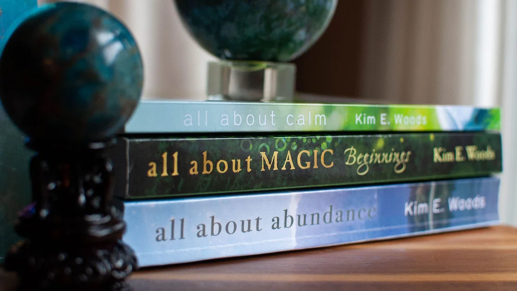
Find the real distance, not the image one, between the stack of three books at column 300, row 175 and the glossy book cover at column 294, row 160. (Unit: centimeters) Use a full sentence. A string stretched from the stack of three books at column 300, row 175 to the glossy book cover at column 294, row 160 would measure 0.8 centimeters.
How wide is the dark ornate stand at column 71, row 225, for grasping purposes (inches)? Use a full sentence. Measured across, the dark ornate stand at column 71, row 225 comes to 2.1 inches.
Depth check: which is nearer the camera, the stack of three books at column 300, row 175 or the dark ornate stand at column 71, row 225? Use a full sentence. The nearer to the camera, of the stack of three books at column 300, row 175 and the dark ornate stand at column 71, row 225, is the dark ornate stand.
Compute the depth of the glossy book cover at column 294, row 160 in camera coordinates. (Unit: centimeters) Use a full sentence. The camera is separated from the glossy book cover at column 294, row 160 by 35.1 centimeters.
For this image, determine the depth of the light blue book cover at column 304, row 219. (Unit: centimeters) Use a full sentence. From the viewpoint of this photo, the light blue book cover at column 304, row 219 is 35.7 centimeters away.
